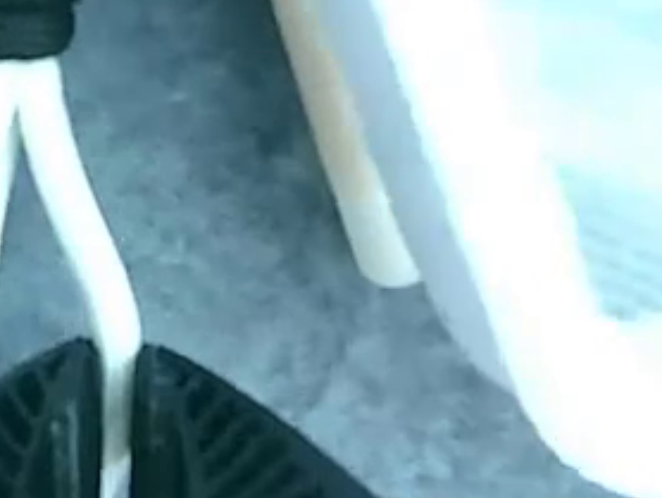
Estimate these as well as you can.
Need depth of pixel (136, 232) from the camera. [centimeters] 14.2 cm
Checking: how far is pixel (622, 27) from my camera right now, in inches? 5.5 in
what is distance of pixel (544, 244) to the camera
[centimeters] 10.1 cm
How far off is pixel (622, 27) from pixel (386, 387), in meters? 0.057 m
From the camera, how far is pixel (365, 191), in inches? 5.3 in
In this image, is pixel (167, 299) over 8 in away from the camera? No
